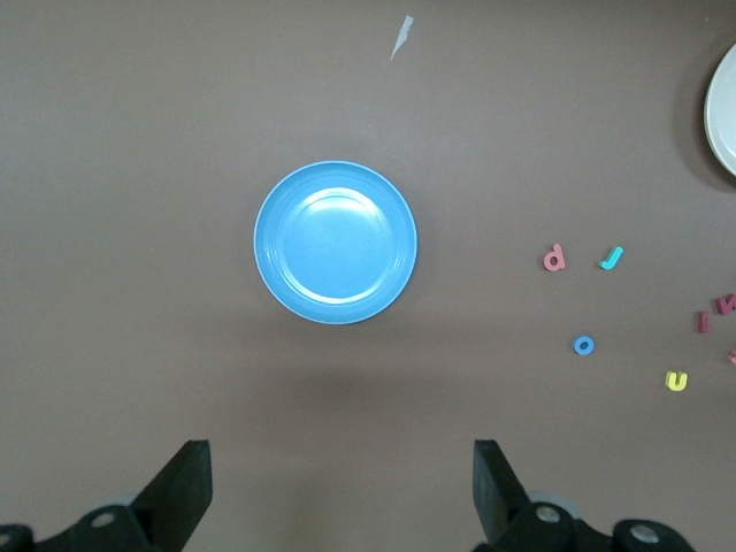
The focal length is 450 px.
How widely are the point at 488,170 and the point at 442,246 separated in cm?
10.9

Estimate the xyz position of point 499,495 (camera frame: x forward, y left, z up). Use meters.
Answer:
(0.117, -0.034, -0.057)

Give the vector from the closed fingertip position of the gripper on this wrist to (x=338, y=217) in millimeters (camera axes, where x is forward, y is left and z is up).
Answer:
(386, 30, 140)

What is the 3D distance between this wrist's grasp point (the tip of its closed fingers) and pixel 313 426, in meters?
0.45

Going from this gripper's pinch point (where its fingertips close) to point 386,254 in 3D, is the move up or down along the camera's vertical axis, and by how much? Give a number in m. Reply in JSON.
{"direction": "up", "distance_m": 0.095}

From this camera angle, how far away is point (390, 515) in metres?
0.60

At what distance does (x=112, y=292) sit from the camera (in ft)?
1.86

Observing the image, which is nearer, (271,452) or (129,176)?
(129,176)

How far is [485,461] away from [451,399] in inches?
18.40

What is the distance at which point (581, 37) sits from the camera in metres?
0.53

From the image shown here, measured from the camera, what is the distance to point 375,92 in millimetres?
537

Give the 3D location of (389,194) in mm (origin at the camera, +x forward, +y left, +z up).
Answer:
(536, -21, 103)

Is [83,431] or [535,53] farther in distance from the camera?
[83,431]

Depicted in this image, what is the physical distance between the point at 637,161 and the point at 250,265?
49.9 cm

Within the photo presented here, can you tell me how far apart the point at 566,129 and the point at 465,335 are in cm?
28.3

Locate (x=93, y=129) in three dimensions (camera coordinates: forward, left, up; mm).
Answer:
(543, 341, 186)

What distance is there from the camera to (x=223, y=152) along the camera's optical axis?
1.791 feet

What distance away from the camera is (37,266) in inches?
22.22

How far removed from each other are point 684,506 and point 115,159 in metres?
0.88

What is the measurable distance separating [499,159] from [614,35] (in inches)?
7.75

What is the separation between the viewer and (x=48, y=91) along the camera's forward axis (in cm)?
53.7

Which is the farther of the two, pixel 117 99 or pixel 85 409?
pixel 85 409

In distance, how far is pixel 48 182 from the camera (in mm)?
551

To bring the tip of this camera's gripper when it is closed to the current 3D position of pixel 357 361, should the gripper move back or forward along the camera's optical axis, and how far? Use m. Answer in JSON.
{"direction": "forward", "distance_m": 0.415}

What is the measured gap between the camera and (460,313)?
1.873 feet
